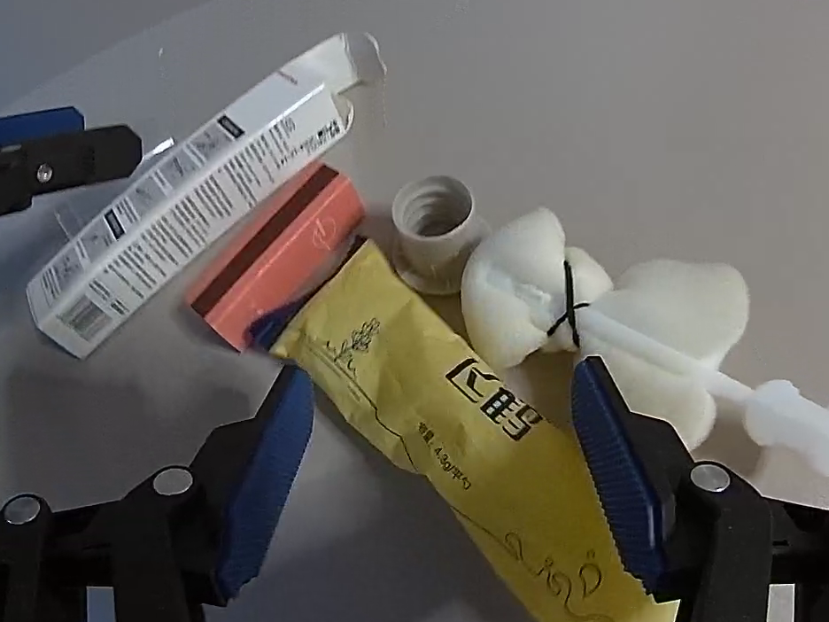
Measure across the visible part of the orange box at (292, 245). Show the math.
Actual size ≈ 6.5 cm
Endpoints: (210, 327), (353, 185)
Size in the image = √((353 - 210)² + (327 - 185)²) = 202 px
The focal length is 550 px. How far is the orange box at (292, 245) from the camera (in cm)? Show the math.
Depth = focal length · actual size / size in the image = 550 · 6.5 / 202 = 17.7 cm
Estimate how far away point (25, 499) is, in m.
0.061
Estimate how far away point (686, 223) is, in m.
0.169
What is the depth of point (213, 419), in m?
0.154
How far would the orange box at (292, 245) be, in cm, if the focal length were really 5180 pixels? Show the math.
Depth = focal length · actual size / size in the image = 5180 · 6.5 / 202 = 166.7 cm
